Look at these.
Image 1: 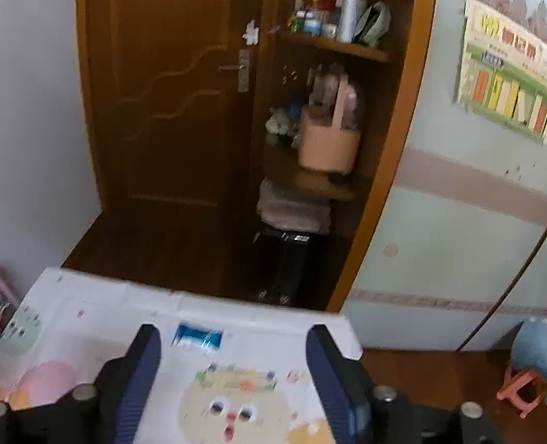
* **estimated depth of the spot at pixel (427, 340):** 125.1cm
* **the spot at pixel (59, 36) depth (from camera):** 96.3cm
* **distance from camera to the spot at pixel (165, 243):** 163.5cm
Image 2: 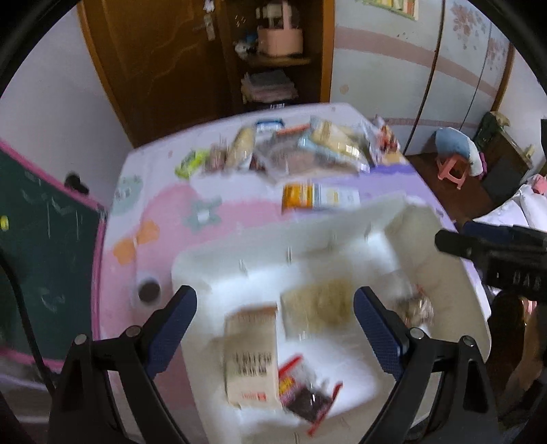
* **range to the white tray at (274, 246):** 24.1cm
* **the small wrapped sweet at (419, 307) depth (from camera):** 20.0cm
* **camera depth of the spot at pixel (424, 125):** 108.7cm
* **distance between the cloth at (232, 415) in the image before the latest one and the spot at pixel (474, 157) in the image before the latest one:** 86.1cm
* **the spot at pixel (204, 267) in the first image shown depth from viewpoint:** 154.3cm
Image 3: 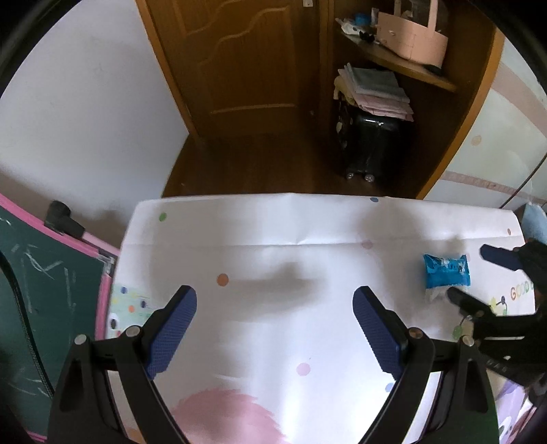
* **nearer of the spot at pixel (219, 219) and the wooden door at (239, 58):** The spot at pixel (219, 219)
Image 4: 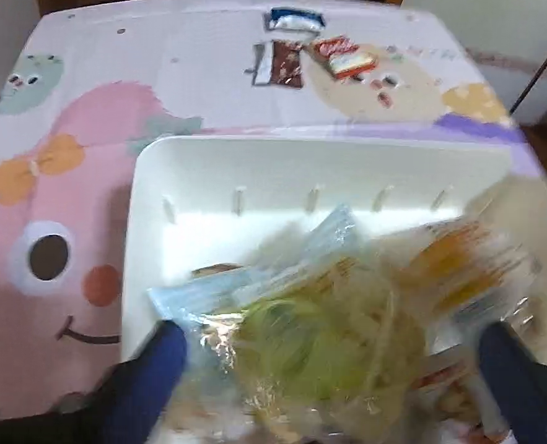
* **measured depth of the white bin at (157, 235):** 26.6cm
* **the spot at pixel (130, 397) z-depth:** 8.0cm
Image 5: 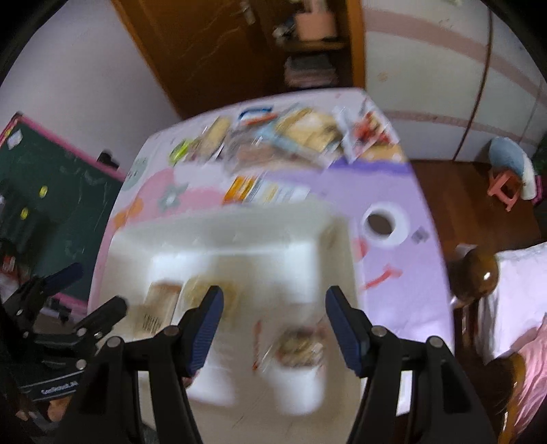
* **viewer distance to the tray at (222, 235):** 25.6cm
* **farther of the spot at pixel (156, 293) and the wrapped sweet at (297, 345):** The spot at pixel (156, 293)
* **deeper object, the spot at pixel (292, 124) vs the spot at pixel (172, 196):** The spot at pixel (172, 196)
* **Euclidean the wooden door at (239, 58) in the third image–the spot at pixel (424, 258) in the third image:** 115.3cm
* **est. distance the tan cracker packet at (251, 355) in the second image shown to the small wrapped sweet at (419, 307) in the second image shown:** 21.0cm
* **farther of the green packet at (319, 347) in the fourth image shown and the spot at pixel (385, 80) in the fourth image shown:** The spot at pixel (385, 80) in the fourth image shown
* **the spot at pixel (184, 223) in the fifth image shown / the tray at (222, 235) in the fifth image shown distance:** 5.0cm
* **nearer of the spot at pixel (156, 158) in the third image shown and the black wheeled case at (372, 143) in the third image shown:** The black wheeled case at (372, 143) in the third image shown
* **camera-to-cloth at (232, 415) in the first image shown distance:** 40.5cm
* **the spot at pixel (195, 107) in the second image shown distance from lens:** 126.5cm
